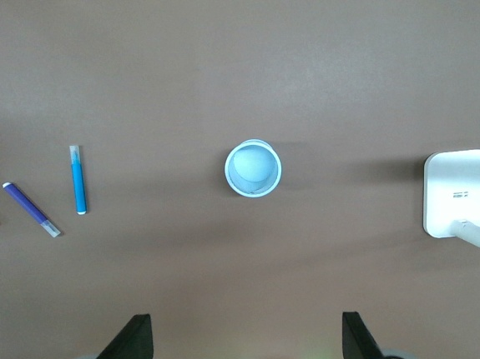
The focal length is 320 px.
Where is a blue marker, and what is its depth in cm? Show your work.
Location: (10, 187)
Opposite edges: (5, 183), (57, 235)
Span in pixels = √((57 − 5)² + (235 − 183)²) = 74 px
True span ≈ 13.2 cm
Distance from the camera = focal length × true span ÷ span in pixels = 320 × 13.2 ÷ 74 = 57.1 cm
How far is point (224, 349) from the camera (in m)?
0.705
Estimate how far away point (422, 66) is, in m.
0.569
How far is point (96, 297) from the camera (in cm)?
67.2
